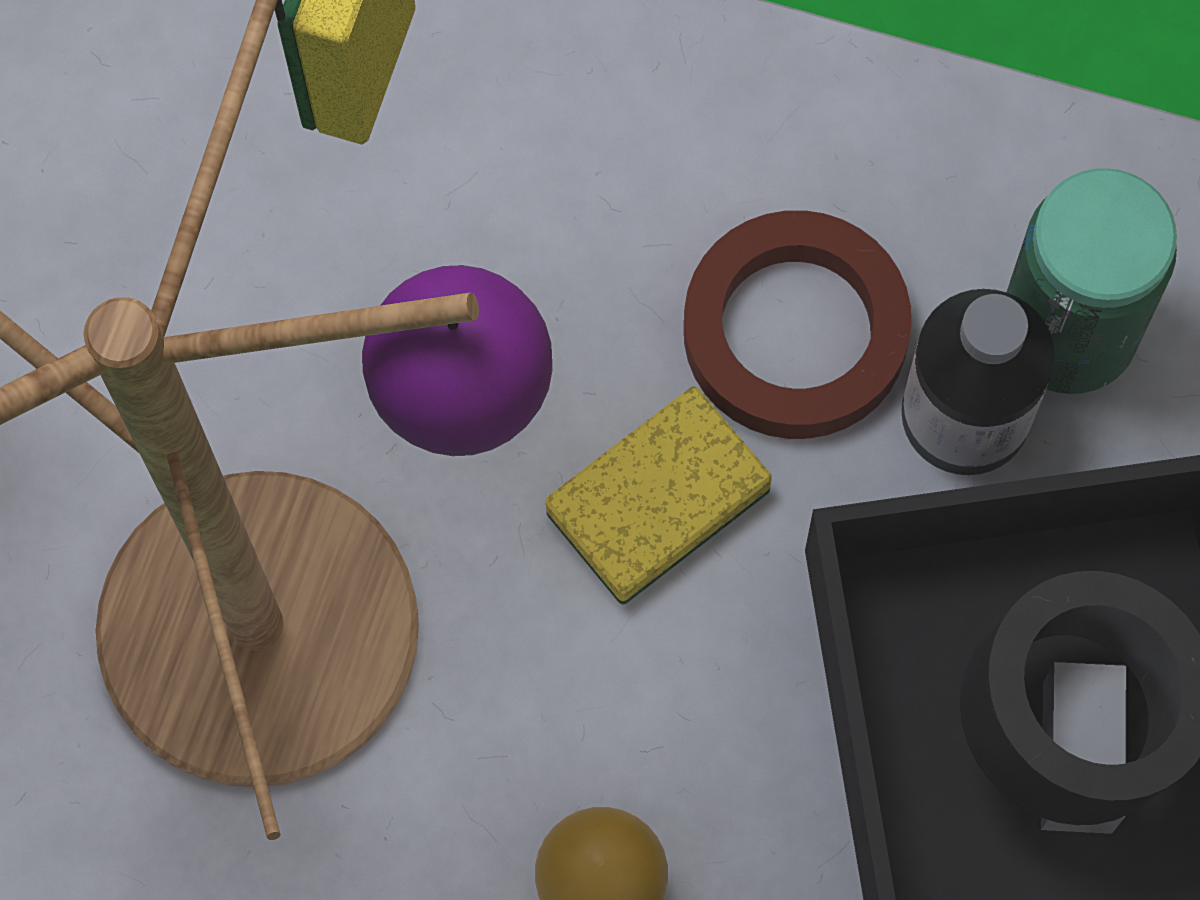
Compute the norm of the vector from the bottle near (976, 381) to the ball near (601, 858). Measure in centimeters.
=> Approx. 28 centimeters.
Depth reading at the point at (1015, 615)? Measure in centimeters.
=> Approx. 147 centimeters.
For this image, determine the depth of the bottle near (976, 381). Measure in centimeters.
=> Approx. 150 centimeters.
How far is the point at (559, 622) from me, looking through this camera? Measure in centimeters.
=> Approx. 158 centimeters.
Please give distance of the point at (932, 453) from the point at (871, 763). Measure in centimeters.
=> Approx. 18 centimeters.
